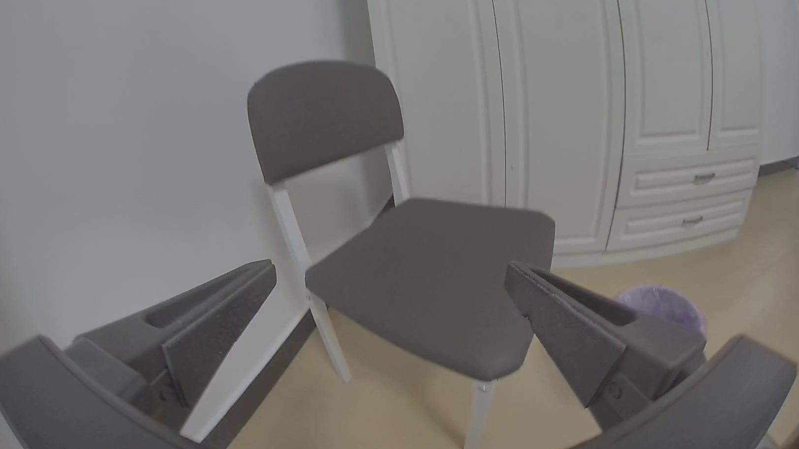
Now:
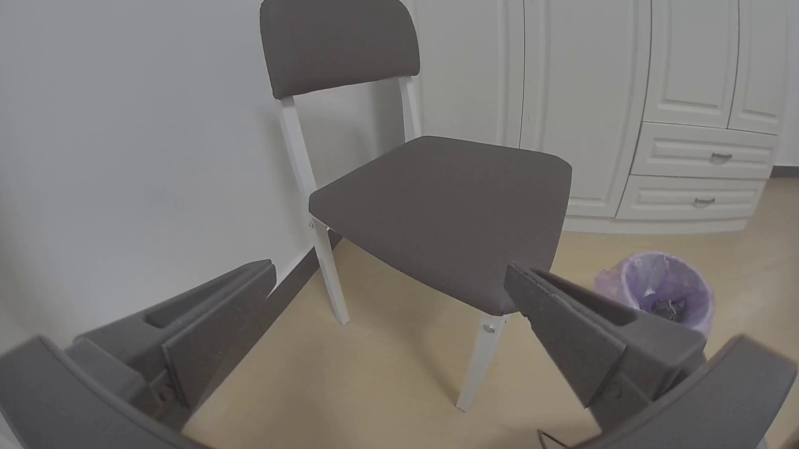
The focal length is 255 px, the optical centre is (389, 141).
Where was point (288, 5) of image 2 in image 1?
[274, 92]
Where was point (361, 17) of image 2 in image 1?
[345, 95]
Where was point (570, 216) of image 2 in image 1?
[561, 255]
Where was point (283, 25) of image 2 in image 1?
[271, 114]
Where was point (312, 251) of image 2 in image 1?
[308, 313]
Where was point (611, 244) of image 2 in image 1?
[604, 276]
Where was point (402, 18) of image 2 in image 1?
[385, 89]
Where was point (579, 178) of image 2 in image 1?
[565, 223]
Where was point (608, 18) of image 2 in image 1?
[581, 66]
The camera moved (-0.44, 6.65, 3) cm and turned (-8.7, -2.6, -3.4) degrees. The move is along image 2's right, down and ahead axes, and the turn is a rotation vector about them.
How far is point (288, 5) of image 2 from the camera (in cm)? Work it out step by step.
Match in image 1: (274, 92)
Lens distortion: too large to triangulate
Estimated depth ~ 36.4 cm
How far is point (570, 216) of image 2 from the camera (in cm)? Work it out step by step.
Match in image 1: (561, 255)
Lens distortion: too large to triangulate
Estimated depth ~ 79.4 cm
